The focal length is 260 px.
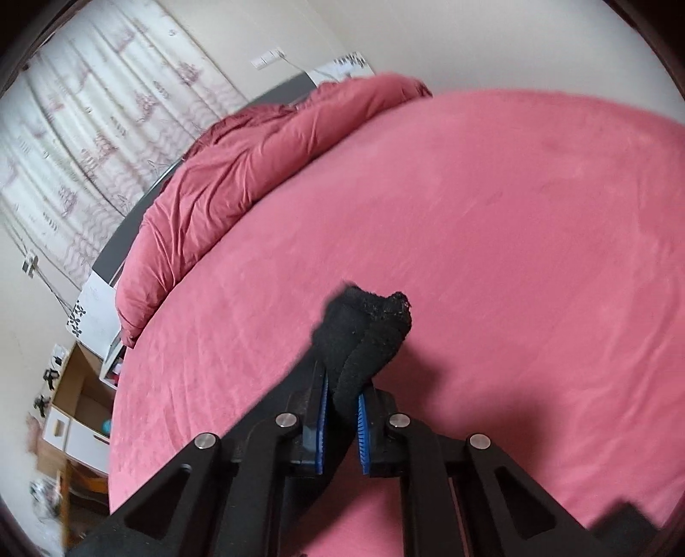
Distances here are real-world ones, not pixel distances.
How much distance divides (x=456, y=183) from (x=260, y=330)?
35.3cm

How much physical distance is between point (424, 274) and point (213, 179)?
33.98 inches

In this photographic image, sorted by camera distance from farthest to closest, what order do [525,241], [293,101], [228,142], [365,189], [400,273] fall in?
[293,101] → [228,142] → [365,189] → [400,273] → [525,241]

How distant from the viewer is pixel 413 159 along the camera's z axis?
448mm

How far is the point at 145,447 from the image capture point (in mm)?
357

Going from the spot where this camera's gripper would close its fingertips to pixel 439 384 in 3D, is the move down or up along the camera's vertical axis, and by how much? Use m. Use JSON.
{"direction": "down", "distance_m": 0.033}

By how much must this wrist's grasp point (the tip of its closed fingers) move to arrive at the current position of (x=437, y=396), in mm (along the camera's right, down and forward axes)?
(74, 41, 57)

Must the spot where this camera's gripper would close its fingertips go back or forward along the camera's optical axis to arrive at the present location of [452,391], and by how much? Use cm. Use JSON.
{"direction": "forward", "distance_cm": 5.3}

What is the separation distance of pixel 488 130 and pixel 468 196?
0.25 m

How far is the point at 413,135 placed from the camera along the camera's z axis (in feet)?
1.75

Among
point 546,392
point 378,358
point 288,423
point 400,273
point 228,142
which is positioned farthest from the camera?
point 228,142

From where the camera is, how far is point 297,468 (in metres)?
0.06

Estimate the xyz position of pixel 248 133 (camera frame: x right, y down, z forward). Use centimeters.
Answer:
(-44.8, -79.2, 105.5)

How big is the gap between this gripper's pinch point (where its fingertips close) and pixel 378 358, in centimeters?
4.1

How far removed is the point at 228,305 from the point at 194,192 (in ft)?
2.02

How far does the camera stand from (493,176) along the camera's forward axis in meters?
0.30

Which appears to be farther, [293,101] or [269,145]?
[293,101]

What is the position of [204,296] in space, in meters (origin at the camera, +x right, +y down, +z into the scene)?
(-0.329, -0.002, 0.583)

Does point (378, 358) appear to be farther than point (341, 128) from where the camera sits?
No

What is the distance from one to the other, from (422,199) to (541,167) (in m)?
0.19

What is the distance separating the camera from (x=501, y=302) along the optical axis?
0.656 ft

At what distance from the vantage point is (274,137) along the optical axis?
0.80 metres

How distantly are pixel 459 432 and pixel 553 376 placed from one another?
82 mm

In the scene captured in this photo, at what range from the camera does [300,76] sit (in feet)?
4.18

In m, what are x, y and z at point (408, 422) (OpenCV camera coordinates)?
(0.020, 0.037, 0.071)

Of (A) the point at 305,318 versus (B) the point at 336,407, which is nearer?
(B) the point at 336,407

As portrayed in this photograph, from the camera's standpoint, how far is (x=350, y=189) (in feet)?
1.64
